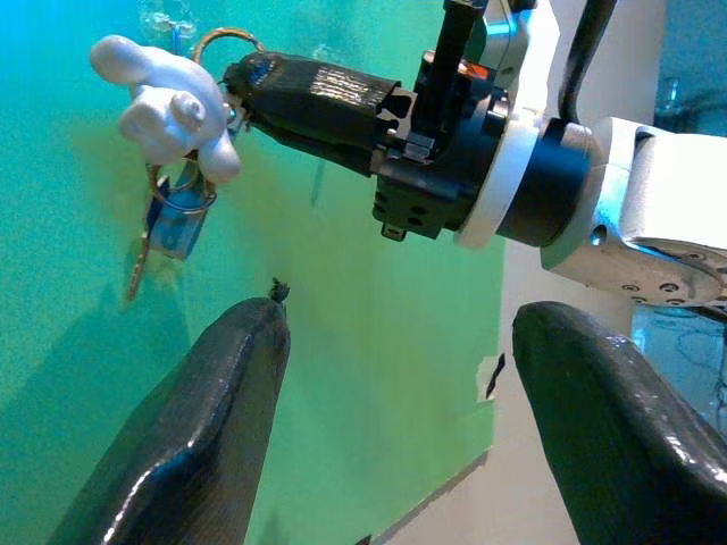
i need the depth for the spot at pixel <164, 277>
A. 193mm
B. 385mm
A.

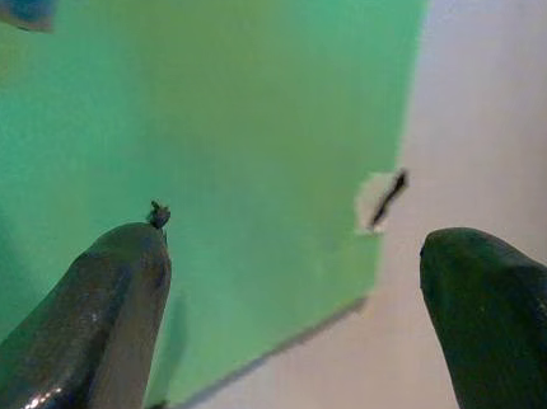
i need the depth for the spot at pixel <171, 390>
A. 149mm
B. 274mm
B.

